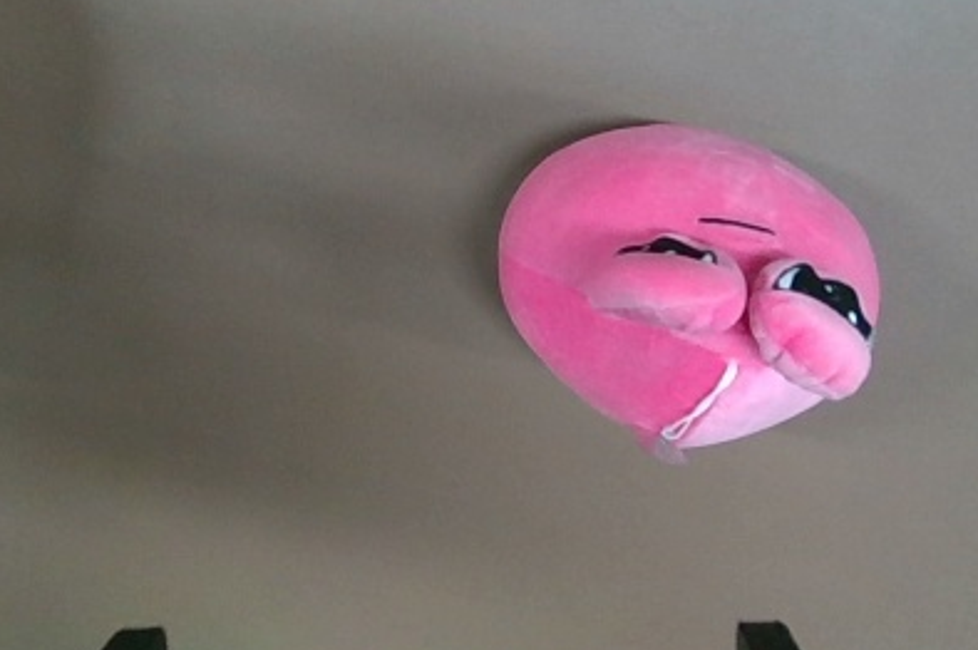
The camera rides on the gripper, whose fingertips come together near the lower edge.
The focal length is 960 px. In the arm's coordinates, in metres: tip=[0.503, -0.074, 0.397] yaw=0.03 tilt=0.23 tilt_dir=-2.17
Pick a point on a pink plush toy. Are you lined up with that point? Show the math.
Pink plush toy: at (686, 276)
Going straight down, the gripper lands at: (572, 234)
Error right in the picture ≈ 0.048 m
Error up in the picture ≈ 0.003 m
Picture right, in the arm's axes = (cos(yaw), sin(yaw)) = (cos(0.03), sin(0.03)) = (1.000, 0.030)
Picture up, in the arm's axes = (-sin(yaw), cos(yaw)) = (-0.030, 1.000)
Move = error right · picture right + error up · picture up = 0.048 · (1.000, 0.030) + 0.003 · (-0.030, 1.000) = (0.048, 0.004) m
Goal = tip + move = (0.503, -0.074) + (0.048, 0.004) = (0.551, -0.070) m
Length of the move = √(0.048² + 0.004²) = 0.048 m
Lined up (within 0.02 m)? 0.048 ≥ 0.02, so no
